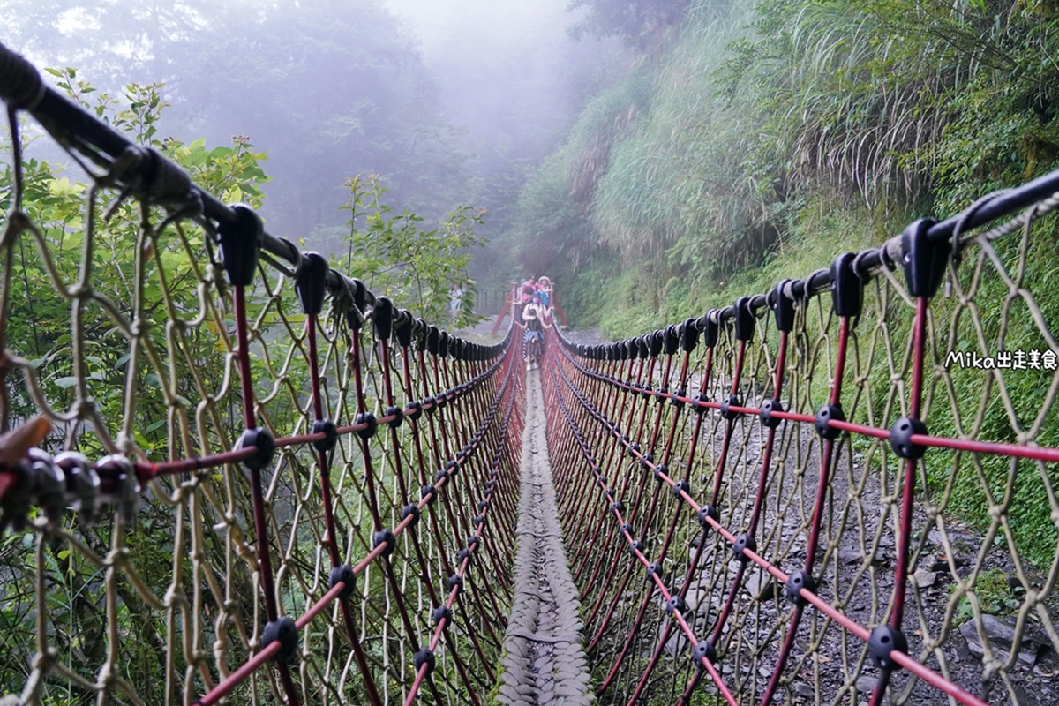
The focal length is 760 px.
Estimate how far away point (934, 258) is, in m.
1.118
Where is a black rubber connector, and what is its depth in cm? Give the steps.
Location: (242, 244)
Endpoints: (238, 285), (244, 203)
Apparent size = sqrt((244 - 238)**2 + (285 - 203)**2) = 82 px
Physical size ~ 11.5 cm
Depth = focal length * physical size / apparent size = 760 * 11.5 / 82 = 106.6 cm
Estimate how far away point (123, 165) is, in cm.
84.9
